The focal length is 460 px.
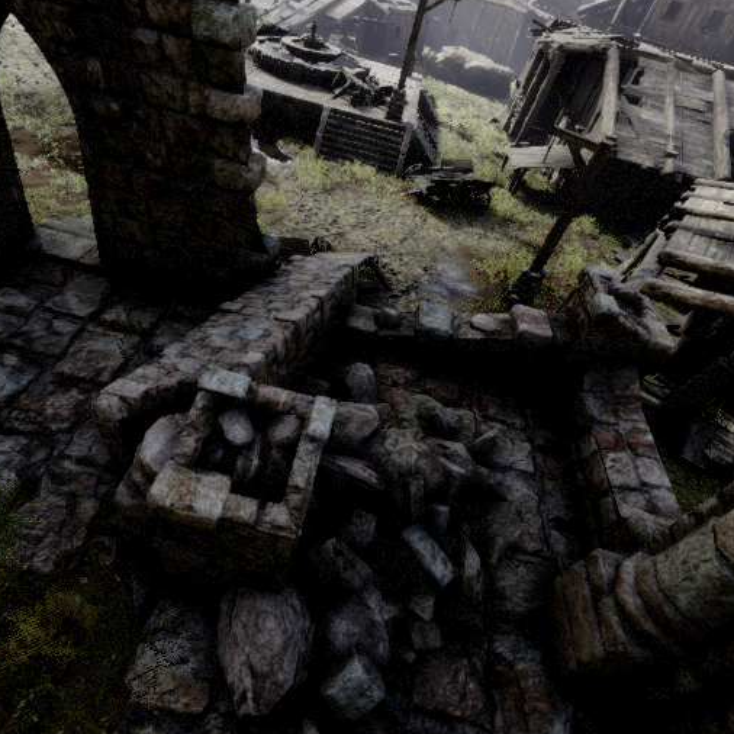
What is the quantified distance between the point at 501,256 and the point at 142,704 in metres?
14.9

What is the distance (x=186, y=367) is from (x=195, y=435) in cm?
145

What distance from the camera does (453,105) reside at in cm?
3186

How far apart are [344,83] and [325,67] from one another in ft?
5.02

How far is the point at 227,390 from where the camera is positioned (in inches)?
172

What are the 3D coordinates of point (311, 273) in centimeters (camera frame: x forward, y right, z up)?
(838, -105, 171)

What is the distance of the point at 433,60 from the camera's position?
37905 millimetres

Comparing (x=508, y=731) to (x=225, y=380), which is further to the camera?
(x=508, y=731)

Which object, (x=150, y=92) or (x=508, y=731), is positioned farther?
(x=150, y=92)

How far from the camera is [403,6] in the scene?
125 ft

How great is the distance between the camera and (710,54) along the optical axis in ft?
94.8

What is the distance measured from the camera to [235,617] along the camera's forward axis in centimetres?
459

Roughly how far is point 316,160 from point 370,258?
8.93 metres

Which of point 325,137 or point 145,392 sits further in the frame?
point 325,137

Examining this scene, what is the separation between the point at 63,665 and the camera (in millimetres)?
4193

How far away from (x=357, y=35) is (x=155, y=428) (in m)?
39.6

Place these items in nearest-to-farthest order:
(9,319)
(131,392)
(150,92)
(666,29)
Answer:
(131,392)
(150,92)
(9,319)
(666,29)

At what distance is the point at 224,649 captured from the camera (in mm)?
4512

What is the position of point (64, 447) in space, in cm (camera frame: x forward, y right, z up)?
(572, -393, -104)

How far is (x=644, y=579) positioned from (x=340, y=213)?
1431 cm

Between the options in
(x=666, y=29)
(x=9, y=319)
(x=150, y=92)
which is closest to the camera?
(x=150, y=92)

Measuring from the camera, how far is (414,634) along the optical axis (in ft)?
16.8

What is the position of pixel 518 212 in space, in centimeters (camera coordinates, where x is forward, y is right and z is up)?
(2026, 635, 658)
